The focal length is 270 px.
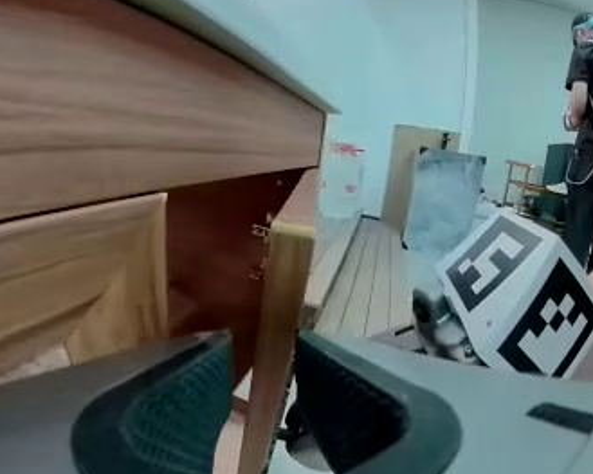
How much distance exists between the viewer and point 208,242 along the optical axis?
0.447 meters

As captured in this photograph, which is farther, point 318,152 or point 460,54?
point 460,54

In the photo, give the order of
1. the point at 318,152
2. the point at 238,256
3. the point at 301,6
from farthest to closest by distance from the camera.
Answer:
the point at 301,6, the point at 238,256, the point at 318,152

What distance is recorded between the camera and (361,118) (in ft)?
7.915

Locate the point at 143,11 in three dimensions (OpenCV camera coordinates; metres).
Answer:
(-0.055, -0.083, 0.071)

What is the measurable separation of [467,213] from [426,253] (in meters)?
0.427

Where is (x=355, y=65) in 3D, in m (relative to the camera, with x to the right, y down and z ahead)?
(0.606, -1.591, 2.272)

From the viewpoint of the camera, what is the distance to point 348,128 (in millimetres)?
2479

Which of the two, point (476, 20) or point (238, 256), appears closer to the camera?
point (238, 256)

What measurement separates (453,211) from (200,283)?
6.575 ft

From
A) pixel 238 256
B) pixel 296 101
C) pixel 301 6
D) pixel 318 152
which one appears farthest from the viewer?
pixel 301 6

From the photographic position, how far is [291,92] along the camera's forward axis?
22.0cm

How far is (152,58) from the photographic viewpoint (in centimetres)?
8.2

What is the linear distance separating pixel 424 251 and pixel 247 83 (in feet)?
7.208

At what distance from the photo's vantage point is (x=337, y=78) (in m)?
2.355

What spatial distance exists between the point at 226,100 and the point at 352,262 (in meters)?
1.502

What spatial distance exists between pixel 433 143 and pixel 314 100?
2410 millimetres

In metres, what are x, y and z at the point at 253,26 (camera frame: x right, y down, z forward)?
(-0.020, -0.110, 0.116)

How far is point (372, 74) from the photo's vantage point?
2.259 m

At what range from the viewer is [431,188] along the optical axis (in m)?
1.944

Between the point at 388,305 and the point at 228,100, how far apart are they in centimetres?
123.3

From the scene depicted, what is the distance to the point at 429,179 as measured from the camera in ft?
6.335

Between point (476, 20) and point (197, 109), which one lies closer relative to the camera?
point (197, 109)
